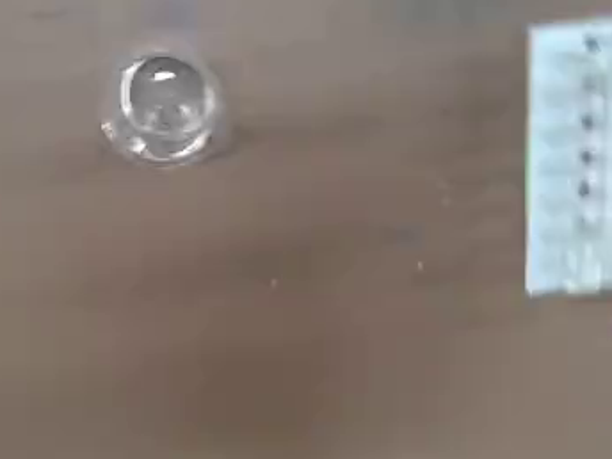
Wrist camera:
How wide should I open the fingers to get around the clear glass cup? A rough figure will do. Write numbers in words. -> Four inches
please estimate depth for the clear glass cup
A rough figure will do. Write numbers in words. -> Twenty-one inches
